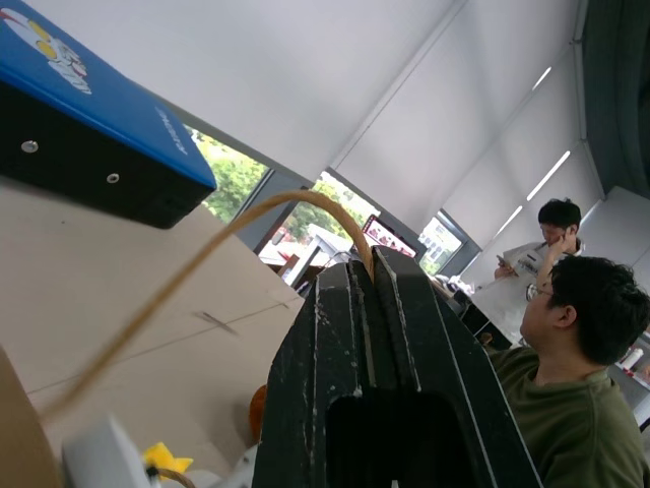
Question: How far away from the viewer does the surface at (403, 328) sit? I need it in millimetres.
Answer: 63 mm.

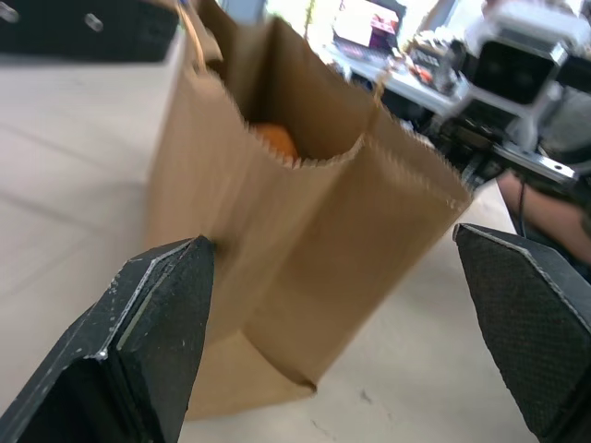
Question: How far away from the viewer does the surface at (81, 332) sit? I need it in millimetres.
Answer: 58 mm.

